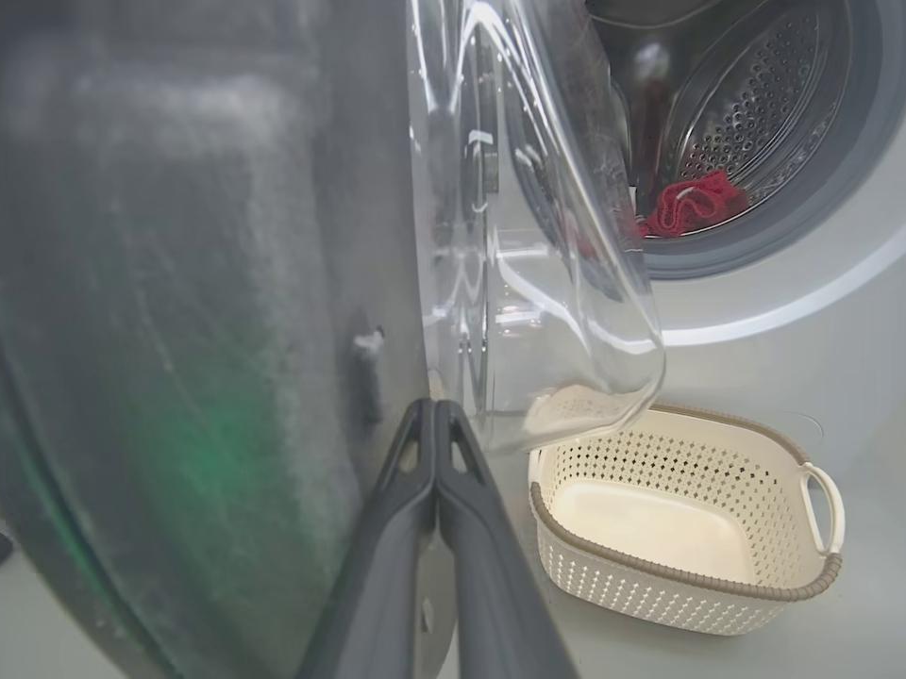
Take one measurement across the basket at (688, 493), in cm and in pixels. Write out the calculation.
True size ≈ 24.4 cm
Edges: (666, 624), (703, 411)
Apparent size = sqrt((703 - 666)^2 + (624 - 411)^2) = 216 px
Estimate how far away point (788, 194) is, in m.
0.451
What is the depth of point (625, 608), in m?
0.483
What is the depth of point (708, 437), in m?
0.549
